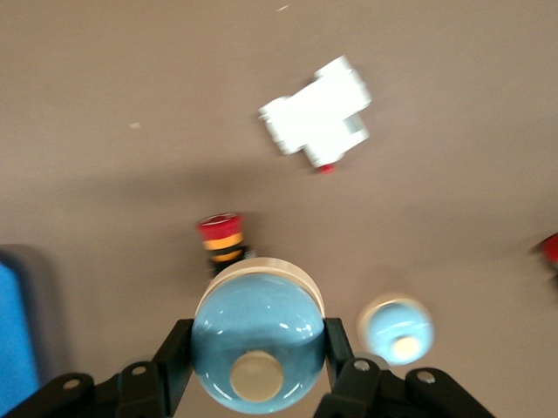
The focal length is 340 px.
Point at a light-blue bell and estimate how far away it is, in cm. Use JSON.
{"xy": [258, 342], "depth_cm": 12.5}
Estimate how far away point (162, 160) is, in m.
0.315
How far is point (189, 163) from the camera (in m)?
0.315
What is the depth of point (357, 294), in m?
0.336
